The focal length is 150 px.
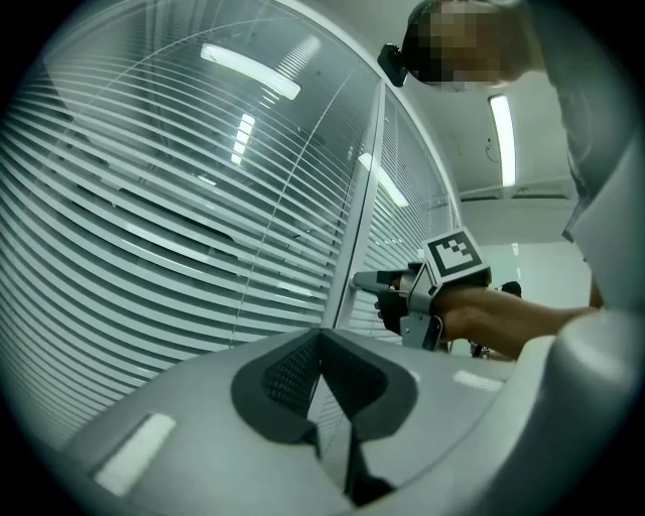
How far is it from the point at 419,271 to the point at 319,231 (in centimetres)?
17.3

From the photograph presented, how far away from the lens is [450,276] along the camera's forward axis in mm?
134

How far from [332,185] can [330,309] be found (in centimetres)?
23.8

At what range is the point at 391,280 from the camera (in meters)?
0.198

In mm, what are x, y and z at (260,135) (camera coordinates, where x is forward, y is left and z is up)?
(199, 102, 198)

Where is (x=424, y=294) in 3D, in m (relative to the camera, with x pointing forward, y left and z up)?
(0.145, -0.111, -0.042)

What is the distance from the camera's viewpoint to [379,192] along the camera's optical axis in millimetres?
381

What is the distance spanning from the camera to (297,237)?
0.795 feet

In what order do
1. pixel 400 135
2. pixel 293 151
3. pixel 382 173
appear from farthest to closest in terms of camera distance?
pixel 400 135
pixel 382 173
pixel 293 151

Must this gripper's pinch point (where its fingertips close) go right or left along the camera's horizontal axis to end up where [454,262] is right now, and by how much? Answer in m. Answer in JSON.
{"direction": "right", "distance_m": 0.138}

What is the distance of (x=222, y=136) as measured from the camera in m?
0.163

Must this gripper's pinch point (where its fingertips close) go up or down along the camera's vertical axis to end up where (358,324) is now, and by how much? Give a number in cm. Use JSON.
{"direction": "down", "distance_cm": 9.7}

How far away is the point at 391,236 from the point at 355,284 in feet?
0.789

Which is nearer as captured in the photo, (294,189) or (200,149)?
(200,149)

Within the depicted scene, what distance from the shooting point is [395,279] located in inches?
7.77

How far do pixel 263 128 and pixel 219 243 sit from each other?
0.665 feet

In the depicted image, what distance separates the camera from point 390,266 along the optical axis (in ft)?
1.328

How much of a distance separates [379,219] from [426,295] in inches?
10.76

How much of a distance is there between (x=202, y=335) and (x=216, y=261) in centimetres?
9.7

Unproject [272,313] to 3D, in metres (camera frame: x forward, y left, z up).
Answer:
(0.211, 0.074, -0.085)

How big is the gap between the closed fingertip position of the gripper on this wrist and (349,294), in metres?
0.168

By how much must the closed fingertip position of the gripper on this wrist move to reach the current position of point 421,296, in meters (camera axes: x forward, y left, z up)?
(0.037, -0.100, 0.009)

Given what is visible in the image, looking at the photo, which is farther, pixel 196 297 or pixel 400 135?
pixel 400 135

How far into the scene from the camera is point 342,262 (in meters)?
0.282

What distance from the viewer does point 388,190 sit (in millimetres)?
413

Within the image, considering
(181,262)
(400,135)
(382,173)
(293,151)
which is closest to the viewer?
(181,262)

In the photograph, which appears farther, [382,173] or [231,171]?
[382,173]
